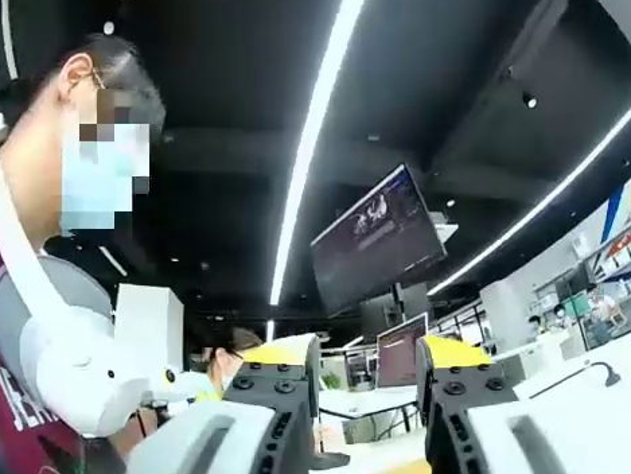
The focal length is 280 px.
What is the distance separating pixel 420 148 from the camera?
286.0 centimetres

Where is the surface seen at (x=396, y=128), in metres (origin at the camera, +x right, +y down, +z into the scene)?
(0.801, -1.107, 2.661)

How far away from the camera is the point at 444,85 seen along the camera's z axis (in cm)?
220.7

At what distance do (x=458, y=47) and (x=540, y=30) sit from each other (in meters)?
0.905

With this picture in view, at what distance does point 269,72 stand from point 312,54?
400mm

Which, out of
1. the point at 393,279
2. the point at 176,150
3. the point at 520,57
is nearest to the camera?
the point at 393,279

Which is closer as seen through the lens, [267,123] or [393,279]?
[393,279]

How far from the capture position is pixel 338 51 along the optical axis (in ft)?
5.232

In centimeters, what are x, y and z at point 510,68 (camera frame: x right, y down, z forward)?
(178.2, -160.3, 185.5)

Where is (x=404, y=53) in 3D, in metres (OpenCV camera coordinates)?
(0.710, -1.583, 1.986)

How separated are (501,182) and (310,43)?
2913mm

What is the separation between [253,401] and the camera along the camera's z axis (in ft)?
0.230

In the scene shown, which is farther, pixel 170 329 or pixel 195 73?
pixel 170 329

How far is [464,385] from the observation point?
66mm

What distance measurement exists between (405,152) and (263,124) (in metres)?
1.579

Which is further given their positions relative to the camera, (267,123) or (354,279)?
(267,123)

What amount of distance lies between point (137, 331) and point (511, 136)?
567.2 cm

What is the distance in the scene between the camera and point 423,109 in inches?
96.67

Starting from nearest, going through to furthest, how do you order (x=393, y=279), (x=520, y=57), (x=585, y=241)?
1. (x=393, y=279)
2. (x=520, y=57)
3. (x=585, y=241)

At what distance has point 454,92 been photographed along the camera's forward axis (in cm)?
225.8

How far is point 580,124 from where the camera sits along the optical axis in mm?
2194

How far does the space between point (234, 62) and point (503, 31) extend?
2429 mm

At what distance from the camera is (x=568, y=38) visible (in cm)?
140.2
